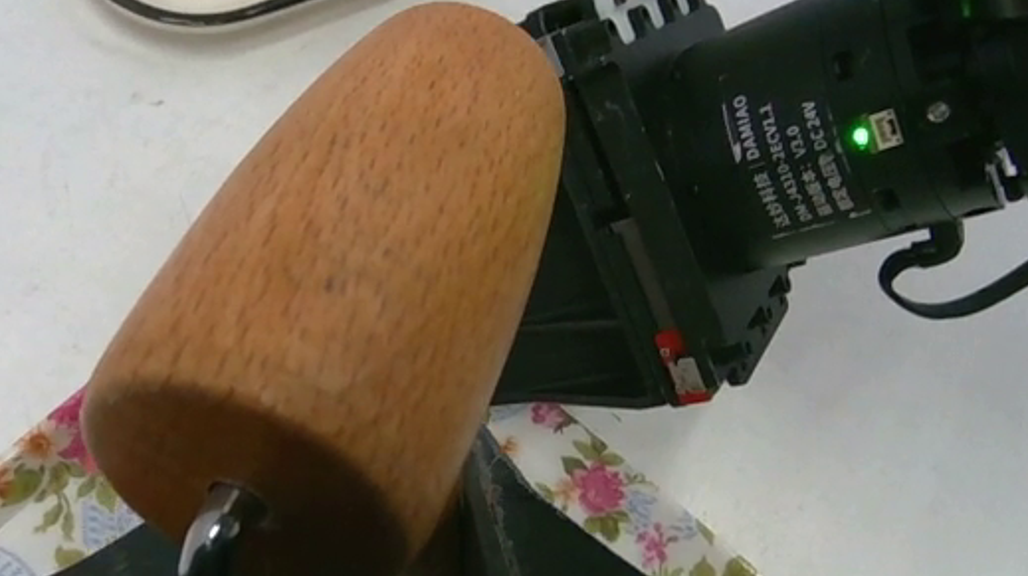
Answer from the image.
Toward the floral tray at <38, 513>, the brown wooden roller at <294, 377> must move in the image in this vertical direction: down.
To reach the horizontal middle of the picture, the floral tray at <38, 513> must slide right.
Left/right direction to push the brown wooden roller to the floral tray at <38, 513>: left.
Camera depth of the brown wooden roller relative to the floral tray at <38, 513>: closer.
